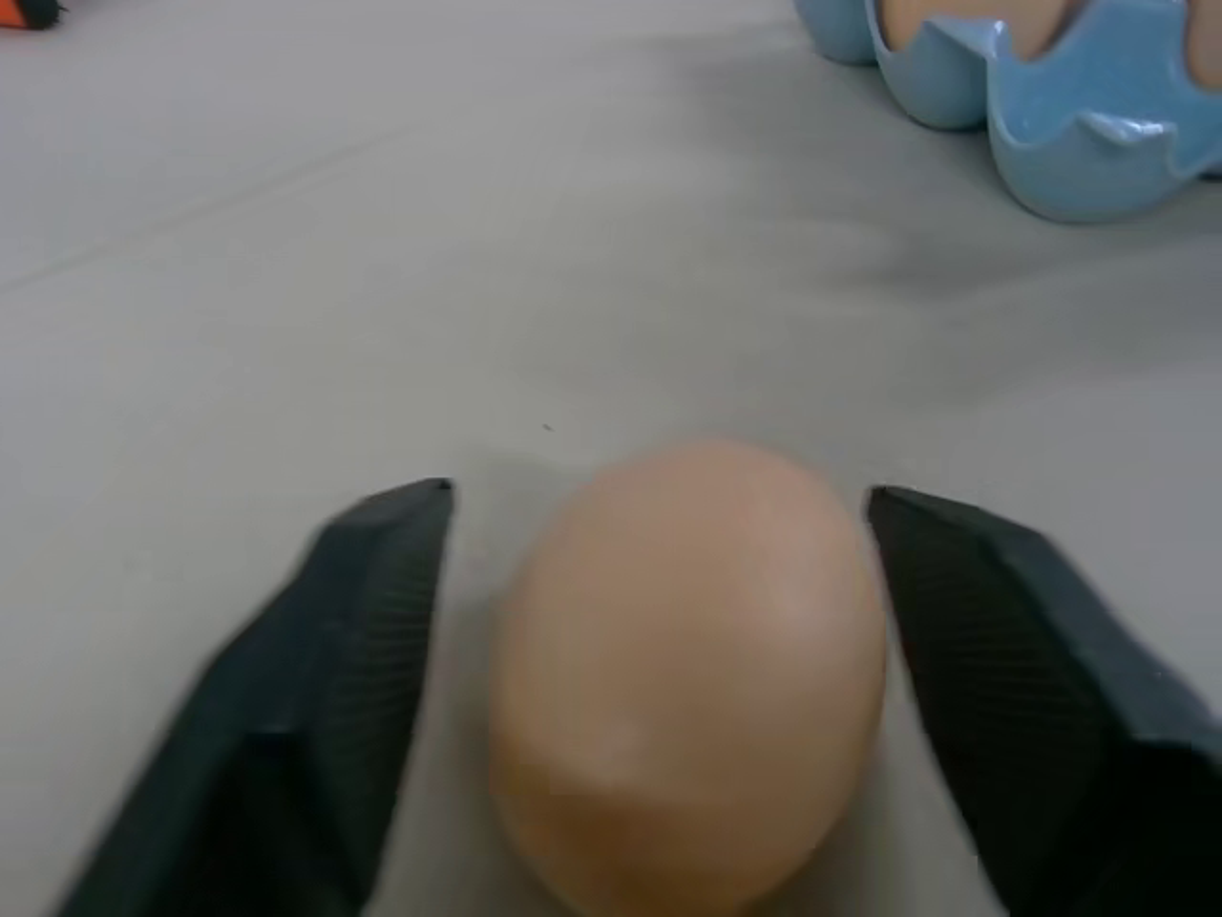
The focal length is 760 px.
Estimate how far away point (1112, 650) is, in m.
0.062
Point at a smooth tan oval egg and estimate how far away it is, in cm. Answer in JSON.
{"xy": [690, 669], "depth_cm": 7.2}
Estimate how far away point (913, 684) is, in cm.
8.7
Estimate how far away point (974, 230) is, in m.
0.168
